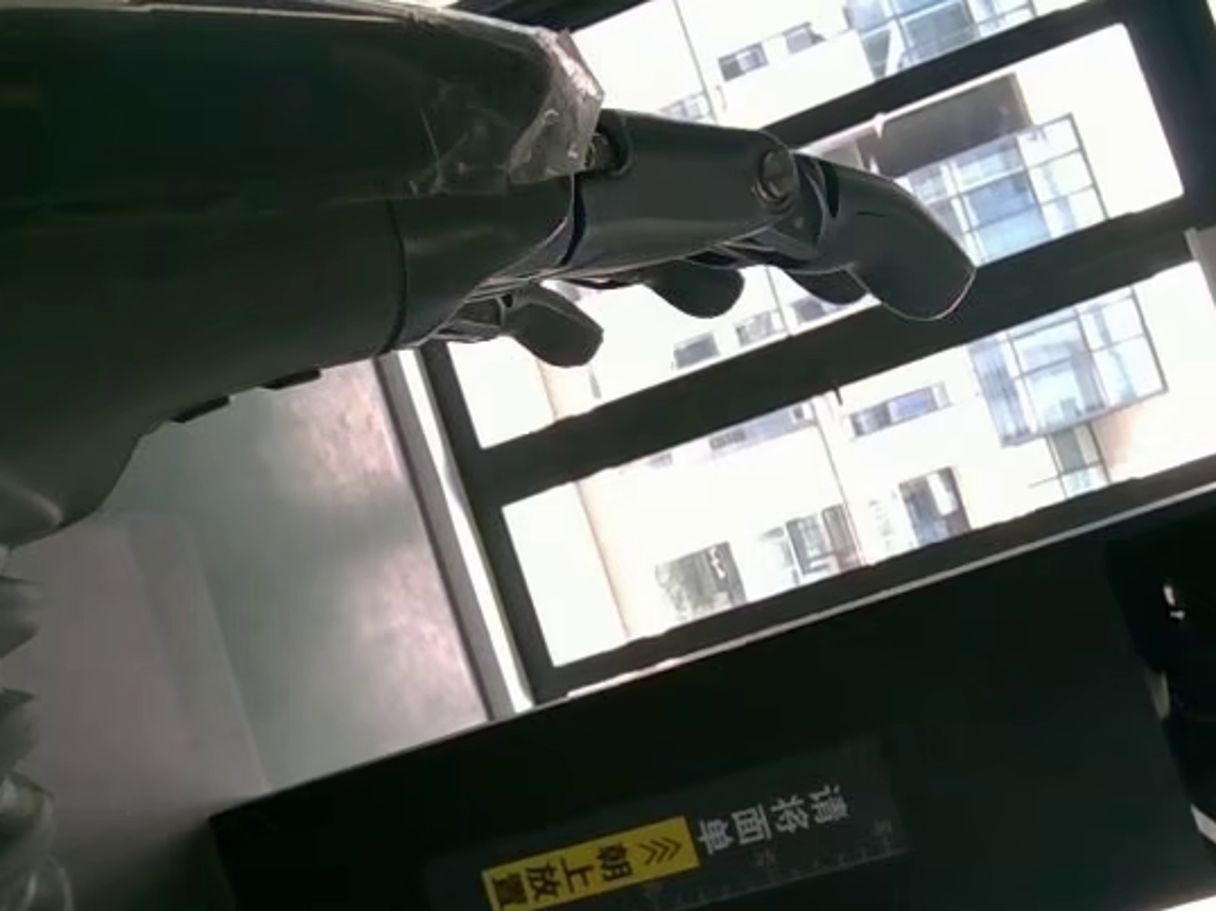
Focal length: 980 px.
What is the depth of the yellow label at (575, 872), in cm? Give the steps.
Real size ≈ 8.3 cm
Edge pixels: (487, 896), (692, 841)
Apparent size = sqrt((692 - 487)^2 + (896 - 841)^2) = 212 px
Distance = focal length * real size / apparent size = 980 * 8.3 / 212 = 38.4 cm
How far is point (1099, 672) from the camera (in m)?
0.33
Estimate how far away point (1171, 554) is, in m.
0.33
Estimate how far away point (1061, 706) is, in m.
0.34
